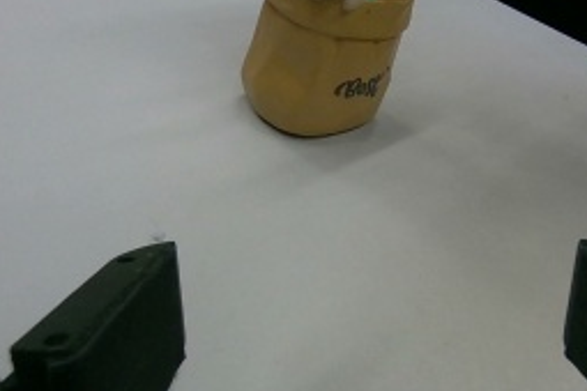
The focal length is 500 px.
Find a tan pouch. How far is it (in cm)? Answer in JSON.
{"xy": [323, 47], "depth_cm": 24.4}
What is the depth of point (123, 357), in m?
0.072
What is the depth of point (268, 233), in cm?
22.0
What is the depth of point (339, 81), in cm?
25.7
